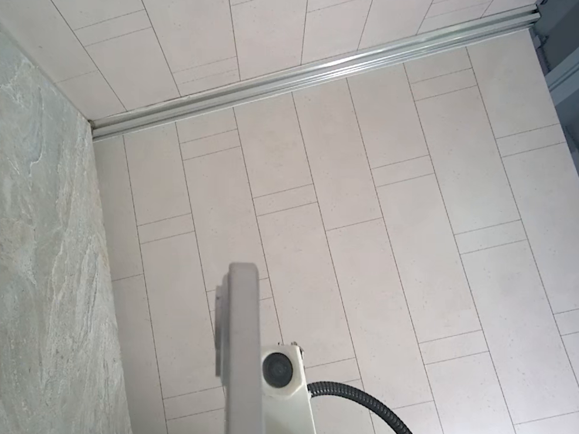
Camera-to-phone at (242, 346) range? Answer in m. Approximately 0.082 m.
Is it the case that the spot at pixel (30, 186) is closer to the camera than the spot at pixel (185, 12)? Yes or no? Yes.
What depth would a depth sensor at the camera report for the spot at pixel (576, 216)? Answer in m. Approximately 0.857 m.
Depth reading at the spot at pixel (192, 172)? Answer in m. Approximately 0.834 m.
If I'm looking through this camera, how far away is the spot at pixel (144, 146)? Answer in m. Approximately 0.841 m.
